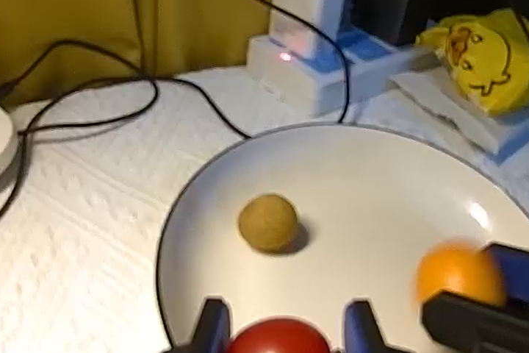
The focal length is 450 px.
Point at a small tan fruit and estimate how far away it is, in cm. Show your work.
Pixel: (268, 223)
Edges: (248, 202), (290, 244)
Size in pixels = sqrt((290 - 248)^2 + (244 - 202)^2) = 59 px
Actual size ≈ 2.5 cm
Distance = focal length * actual size / size in pixels = 450 * 2.5 / 59 = 19.1 cm
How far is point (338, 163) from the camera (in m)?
0.23
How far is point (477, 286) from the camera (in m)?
0.14
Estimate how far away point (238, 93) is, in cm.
29.3
